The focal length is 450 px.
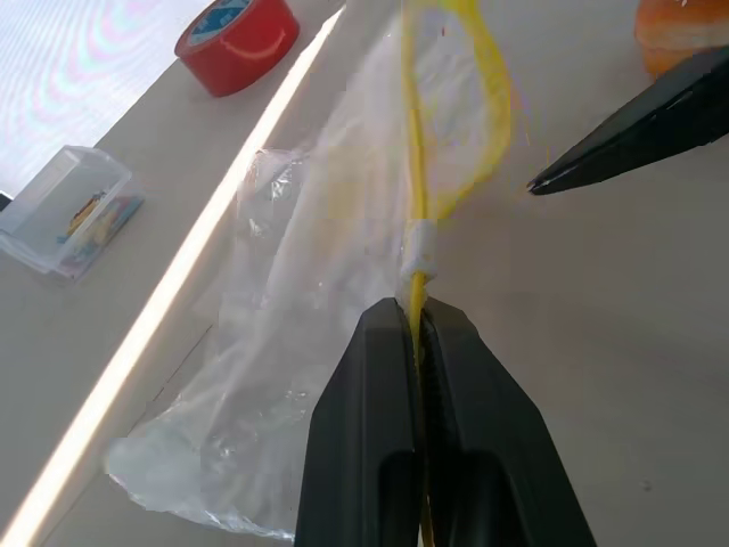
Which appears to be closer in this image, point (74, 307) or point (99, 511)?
point (99, 511)

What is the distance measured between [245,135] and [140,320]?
0.166 metres

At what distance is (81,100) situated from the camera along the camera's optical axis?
0.712 m

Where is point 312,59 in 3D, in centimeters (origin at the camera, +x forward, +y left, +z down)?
(37.4, 4.3, -18.1)

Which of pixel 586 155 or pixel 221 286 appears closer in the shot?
pixel 586 155

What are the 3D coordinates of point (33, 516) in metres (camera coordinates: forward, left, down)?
(0.234, 0.174, 0.127)

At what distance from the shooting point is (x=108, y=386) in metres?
0.265

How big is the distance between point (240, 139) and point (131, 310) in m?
0.156

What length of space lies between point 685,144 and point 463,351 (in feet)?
0.256

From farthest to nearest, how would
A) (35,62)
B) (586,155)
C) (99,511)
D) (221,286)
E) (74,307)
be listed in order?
(35,62)
(74,307)
(221,286)
(99,511)
(586,155)

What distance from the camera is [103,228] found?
0.366 meters

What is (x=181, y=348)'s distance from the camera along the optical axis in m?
0.250

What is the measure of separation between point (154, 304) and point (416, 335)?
25.2 cm

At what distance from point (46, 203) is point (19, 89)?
392 millimetres

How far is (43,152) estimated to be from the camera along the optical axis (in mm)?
707

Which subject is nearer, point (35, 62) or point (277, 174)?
point (277, 174)

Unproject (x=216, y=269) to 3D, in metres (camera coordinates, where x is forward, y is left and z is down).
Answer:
(0.274, 0.090, -0.004)

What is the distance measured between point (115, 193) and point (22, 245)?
110 mm

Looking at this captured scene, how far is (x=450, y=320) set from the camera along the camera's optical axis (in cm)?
8.1

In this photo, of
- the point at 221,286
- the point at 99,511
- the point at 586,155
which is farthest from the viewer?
the point at 221,286

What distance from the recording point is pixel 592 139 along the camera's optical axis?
112mm

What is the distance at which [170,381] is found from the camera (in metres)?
0.238

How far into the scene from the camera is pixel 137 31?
0.722 metres
